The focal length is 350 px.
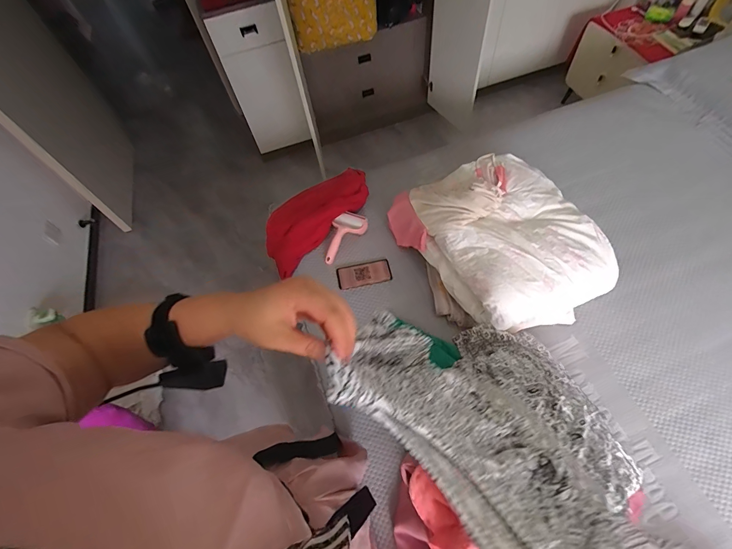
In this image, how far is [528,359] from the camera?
28.50 inches

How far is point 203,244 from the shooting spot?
1.808m

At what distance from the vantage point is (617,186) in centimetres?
112.4

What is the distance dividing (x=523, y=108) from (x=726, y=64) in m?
0.835

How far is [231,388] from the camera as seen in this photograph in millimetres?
1410

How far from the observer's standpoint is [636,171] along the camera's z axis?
114.6 centimetres

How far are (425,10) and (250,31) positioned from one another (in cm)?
87.8

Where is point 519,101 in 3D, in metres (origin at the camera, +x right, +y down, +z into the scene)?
(0.854, -0.963, 1.955)

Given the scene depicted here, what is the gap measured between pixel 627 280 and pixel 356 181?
32.40 inches

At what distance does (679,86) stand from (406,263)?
1223mm

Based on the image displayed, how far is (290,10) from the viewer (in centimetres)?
127.0

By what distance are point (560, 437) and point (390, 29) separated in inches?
68.54

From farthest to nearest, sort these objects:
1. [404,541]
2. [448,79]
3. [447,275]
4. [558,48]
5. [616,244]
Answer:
[558,48] > [448,79] > [616,244] > [447,275] > [404,541]

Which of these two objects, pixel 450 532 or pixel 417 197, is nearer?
pixel 450 532

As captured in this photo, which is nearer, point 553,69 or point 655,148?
point 655,148

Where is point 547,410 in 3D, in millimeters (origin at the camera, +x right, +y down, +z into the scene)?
(285, 214, 556)

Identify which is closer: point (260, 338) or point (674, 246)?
point (260, 338)

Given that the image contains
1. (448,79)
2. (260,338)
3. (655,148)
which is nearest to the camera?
(260,338)

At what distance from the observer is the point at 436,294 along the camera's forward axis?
0.968 m

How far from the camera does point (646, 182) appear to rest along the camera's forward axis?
3.673 feet

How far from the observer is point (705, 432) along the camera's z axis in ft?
2.527

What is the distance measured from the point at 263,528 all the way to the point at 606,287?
0.936m

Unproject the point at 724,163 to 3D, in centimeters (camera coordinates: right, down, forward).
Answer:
(114.1, -35.4, 112.1)
